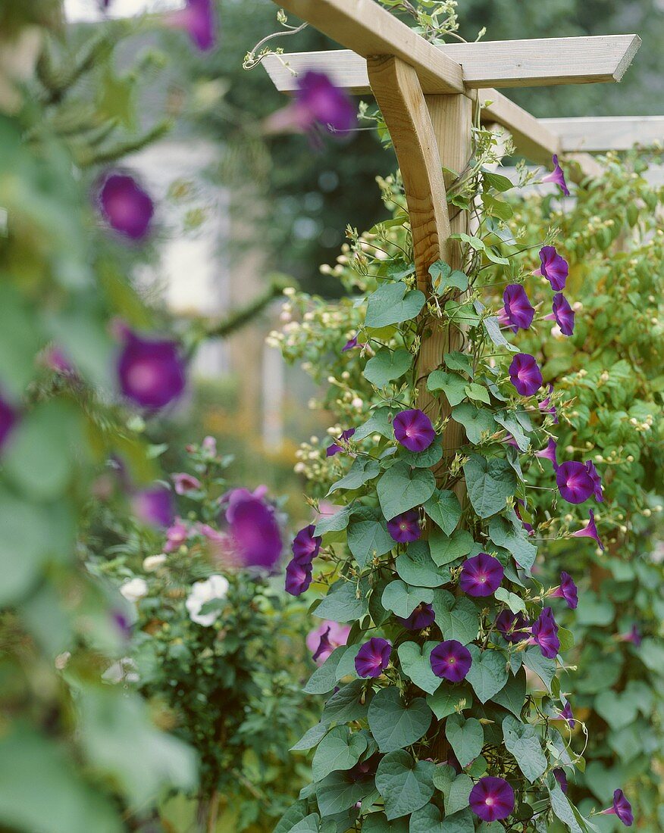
Judging from the image, how far is the weathered wood plank near [477, 60] from the violet trumpet-shaped flower near [125, 206]? Use m. Leave out the unit. -> 1.01
The spot at pixel [113, 278] vs the green leaf near [397, 719]: is the first one farther from the camera? Reply YES or NO. -> NO.
camera to the purple morning glory flower near [150, 371] distance pls
Use m. Leave out the unit. -> 1.10
What is the distance between the camera and the violet trumpet-shaped flower near [125, 206]? Use m. Leave out the unit. -> 1.12
Give me the range from the camera to the spot at pixel [439, 92]. Use m. Leave out the unit. -> 2.01
